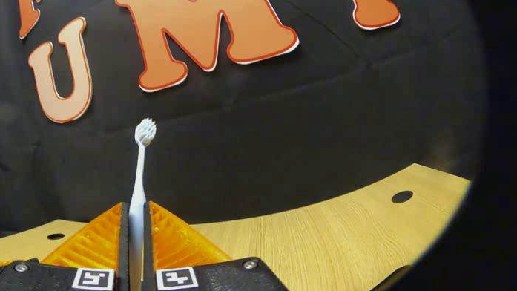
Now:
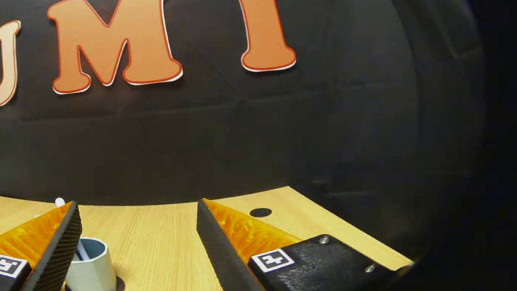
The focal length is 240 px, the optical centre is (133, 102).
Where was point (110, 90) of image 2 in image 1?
[213, 76]
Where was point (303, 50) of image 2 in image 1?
[399, 3]
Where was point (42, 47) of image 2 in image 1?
[117, 41]
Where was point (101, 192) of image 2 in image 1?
[215, 209]
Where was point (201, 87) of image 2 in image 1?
[322, 55]
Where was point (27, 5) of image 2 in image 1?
[88, 0]
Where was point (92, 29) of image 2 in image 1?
[175, 7]
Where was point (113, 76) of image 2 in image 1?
[215, 58]
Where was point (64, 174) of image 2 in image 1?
[165, 191]
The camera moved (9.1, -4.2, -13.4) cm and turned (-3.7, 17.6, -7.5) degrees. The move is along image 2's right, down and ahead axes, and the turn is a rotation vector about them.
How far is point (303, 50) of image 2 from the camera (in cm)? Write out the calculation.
Same point in image 1: (399, 3)
Lens distortion: too large to triangulate
Estimated depth: about 47.3 cm
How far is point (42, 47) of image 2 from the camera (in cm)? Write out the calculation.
Same point in image 1: (117, 41)
Lens distortion: too large to triangulate
Estimated depth: about 68.5 cm
